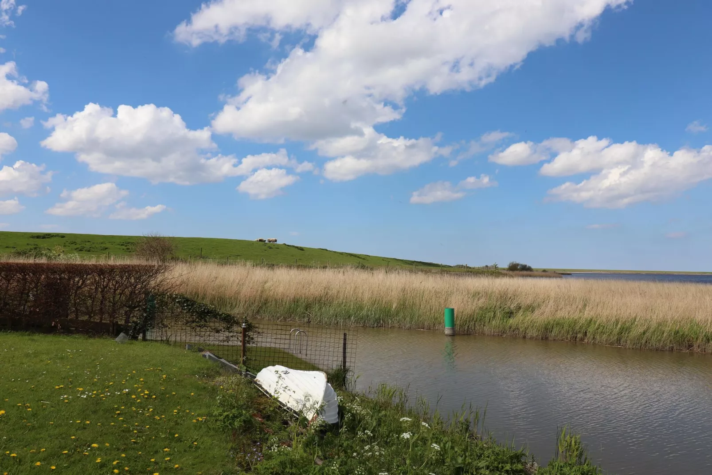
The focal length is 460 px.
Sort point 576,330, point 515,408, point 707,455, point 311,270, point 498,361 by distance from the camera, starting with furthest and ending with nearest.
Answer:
1. point 311,270
2. point 576,330
3. point 498,361
4. point 515,408
5. point 707,455

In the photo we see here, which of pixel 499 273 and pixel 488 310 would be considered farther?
pixel 499 273

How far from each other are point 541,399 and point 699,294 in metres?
12.2

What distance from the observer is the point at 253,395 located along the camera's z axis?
6.21 meters

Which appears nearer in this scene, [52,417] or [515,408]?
[52,417]

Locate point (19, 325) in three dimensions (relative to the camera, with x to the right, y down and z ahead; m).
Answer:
(-7.10, 1.85, 9.70)

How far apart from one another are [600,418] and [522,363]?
375cm

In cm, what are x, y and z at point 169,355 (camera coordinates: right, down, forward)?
(-320, 202, 787)

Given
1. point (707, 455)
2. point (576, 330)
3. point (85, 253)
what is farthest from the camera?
point (85, 253)

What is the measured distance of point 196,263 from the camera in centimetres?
2186

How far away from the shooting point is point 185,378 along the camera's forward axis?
21.6ft

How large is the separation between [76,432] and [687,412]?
9.13 m

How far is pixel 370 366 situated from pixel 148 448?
6050 millimetres

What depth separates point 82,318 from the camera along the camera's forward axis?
1006 cm

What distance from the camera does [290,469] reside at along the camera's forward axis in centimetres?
426

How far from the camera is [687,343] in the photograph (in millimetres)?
13359

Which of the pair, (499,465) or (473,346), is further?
(473,346)

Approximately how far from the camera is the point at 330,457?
15.3ft

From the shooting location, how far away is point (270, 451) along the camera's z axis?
4.59m

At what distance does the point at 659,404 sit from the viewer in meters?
8.20

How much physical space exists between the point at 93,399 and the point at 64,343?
360 cm

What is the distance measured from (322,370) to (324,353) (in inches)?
93.3

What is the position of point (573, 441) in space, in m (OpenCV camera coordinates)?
(2.54, 2.38, 5.35)
